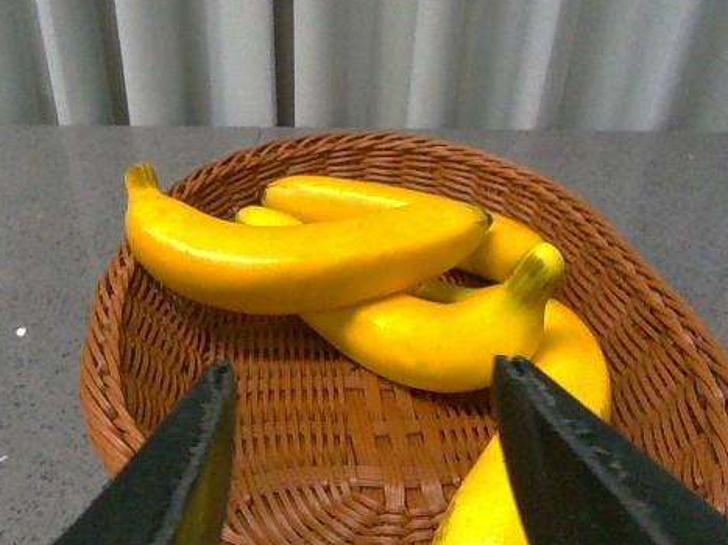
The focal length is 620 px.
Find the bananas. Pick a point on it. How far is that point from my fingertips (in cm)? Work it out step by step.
Where the fingertips would meet: pixel (340, 372), depth ≈ 10.0 cm
Bananas: pixel (300, 254), depth ≈ 28.6 cm
Forward = object depth - fingertip depth = 28.6 - 10.0 = 18.6 cm
Right of the fingertips ≈ -0.4 cm
Down from the fingertips ≈ -1.3 cm
Total distance = √(forward² + right² + down²) = √(18.6² + (-0.4)² + (-1.3)²) = 18.6 cm
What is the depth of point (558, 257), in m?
0.244
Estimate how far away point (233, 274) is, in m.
0.282
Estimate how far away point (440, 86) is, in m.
0.625
